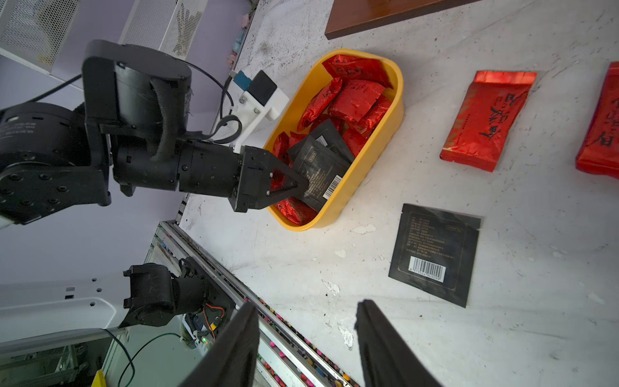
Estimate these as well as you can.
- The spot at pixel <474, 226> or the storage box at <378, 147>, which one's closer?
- the spot at pixel <474, 226>
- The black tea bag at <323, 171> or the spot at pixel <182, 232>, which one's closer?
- the black tea bag at <323, 171>
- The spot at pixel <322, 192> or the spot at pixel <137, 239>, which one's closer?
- the spot at pixel <322, 192>
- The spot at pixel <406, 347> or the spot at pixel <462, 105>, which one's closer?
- the spot at pixel <406, 347>
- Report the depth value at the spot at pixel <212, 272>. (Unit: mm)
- around 466 mm
